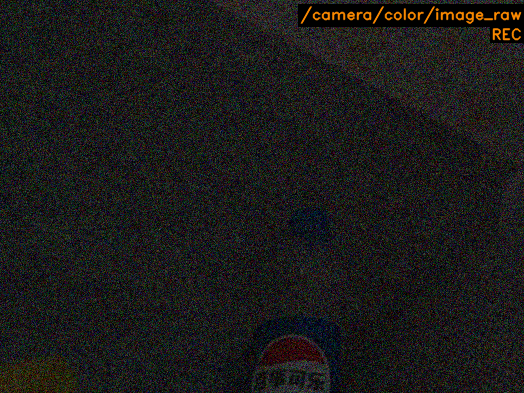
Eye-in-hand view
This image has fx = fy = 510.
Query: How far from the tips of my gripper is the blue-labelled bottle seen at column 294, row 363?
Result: 21.1 centimeters
